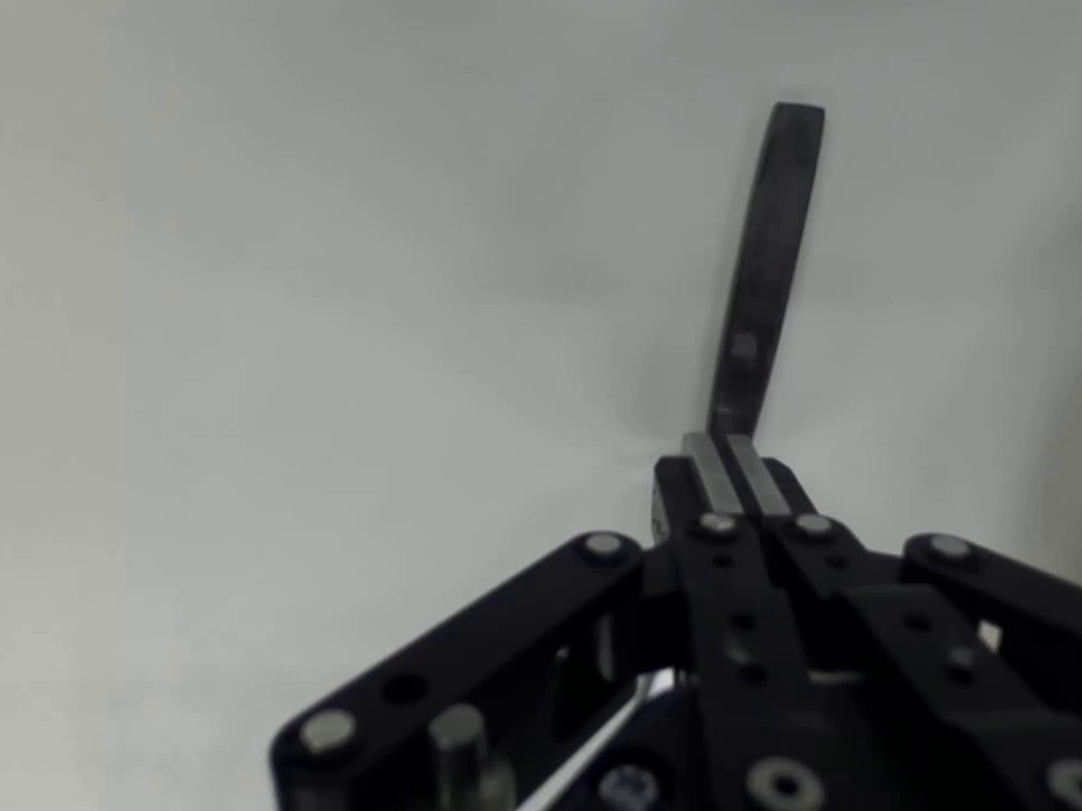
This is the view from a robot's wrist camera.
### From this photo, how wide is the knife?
1.2 cm

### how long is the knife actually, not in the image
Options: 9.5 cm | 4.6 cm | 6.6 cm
6.6 cm

